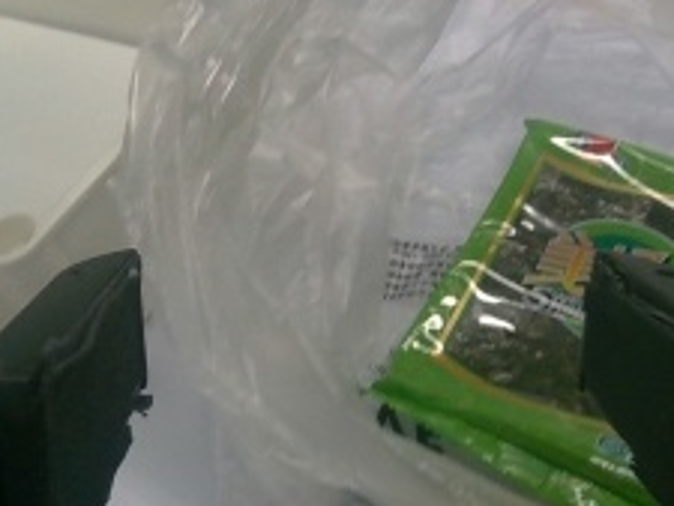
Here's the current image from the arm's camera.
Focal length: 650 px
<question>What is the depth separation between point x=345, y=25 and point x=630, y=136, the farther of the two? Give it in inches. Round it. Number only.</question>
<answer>3</answer>
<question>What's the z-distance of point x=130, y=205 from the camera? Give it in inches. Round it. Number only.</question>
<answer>6</answer>
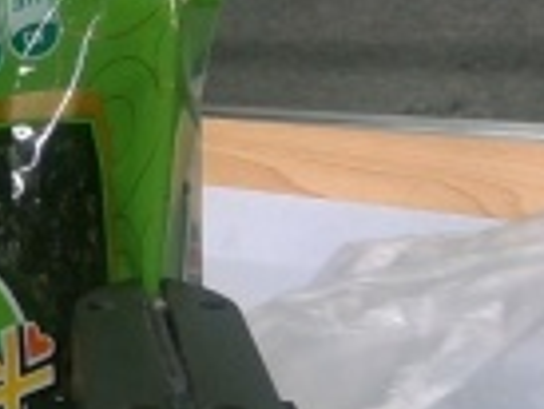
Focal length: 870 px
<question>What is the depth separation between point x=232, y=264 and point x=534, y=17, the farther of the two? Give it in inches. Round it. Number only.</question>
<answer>42</answer>
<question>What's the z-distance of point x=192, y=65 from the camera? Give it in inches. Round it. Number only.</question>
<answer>4</answer>
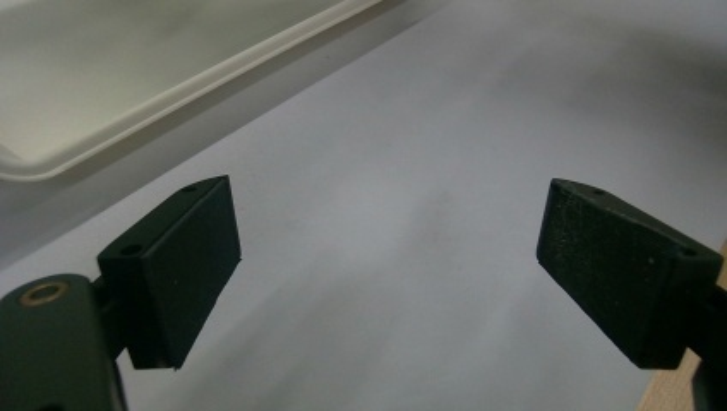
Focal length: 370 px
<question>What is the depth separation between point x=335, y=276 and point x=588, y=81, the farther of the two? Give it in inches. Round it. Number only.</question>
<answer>3</answer>
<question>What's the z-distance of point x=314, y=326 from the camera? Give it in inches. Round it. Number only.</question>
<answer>5</answer>
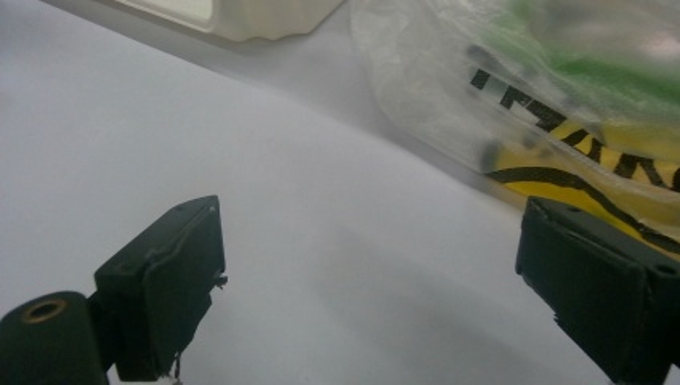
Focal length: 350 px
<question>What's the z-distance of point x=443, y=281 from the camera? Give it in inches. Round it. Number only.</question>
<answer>5</answer>
